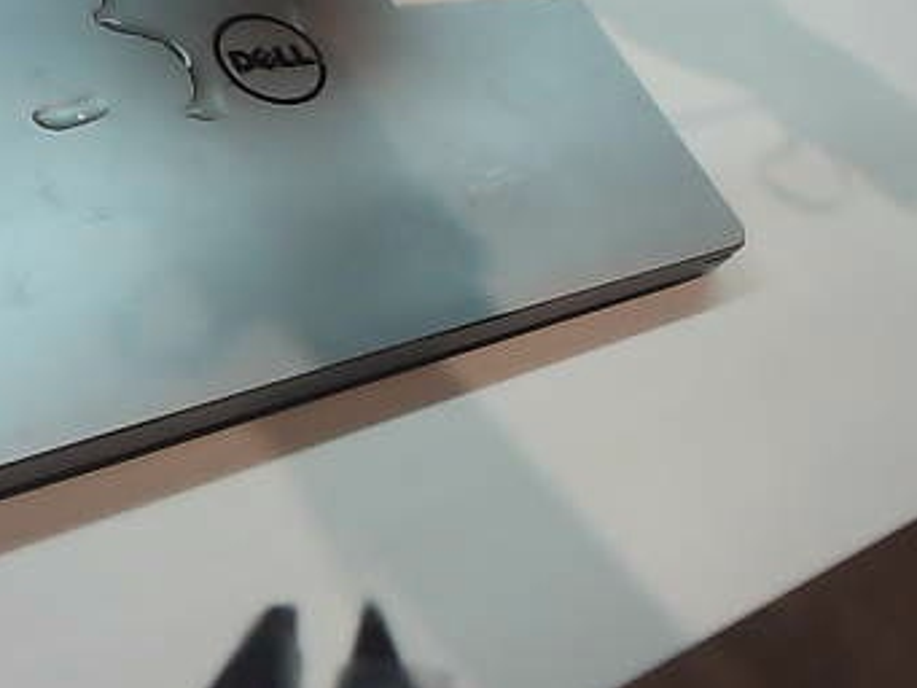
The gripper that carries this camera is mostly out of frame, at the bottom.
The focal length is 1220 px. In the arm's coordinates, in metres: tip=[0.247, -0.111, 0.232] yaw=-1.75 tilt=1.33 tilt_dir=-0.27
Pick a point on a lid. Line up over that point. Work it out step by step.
Lid: at (100, 138)
Spot straight below the gripper: below the image
Offset right in the image ≈ -0.031 m
Offset up in the image ≈ 0.224 m
Image right, in the arm's axes = (cos(yaw), sin(yaw)) = (cos(-1.75), sin(-1.75)) = (-0.178, -0.984)
Image up, in the arm's axes = (-sin(yaw), cos(yaw)) = (0.984, -0.178)
Move = offset right × image right + offset up × image up = -0.031 × (-0.178, -0.984) + 0.224 × (0.984, -0.178) = (0.226, -0.009) m
New position = tip + move = (0.247, -0.111) + (0.226, -0.009) = (0.473, -0.120) m
Distance to move = √(0.226² + (-0.009)²) = 0.226 m
Already lined up (within 0.02 m)? 0.226 ≥ 0.02, so no
